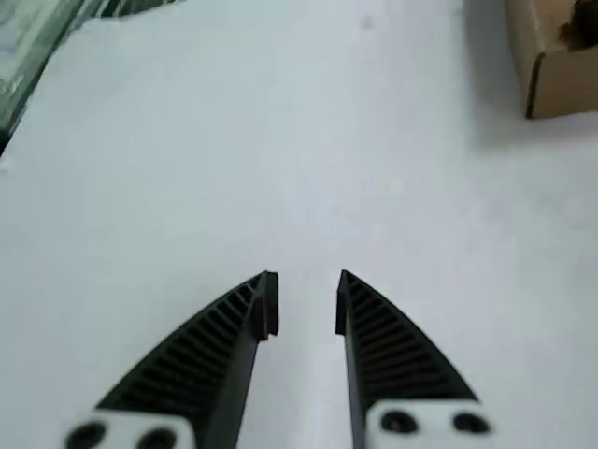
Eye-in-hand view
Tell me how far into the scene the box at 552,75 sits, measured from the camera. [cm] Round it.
roughly 24 cm
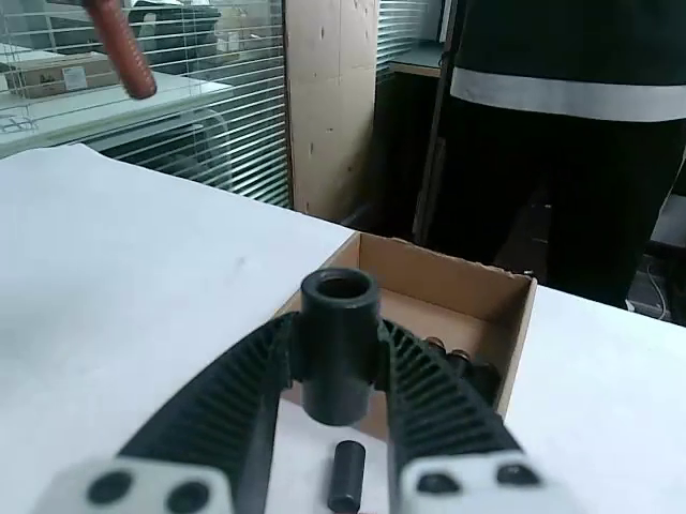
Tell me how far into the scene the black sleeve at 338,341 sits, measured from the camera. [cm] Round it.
roughly 12 cm
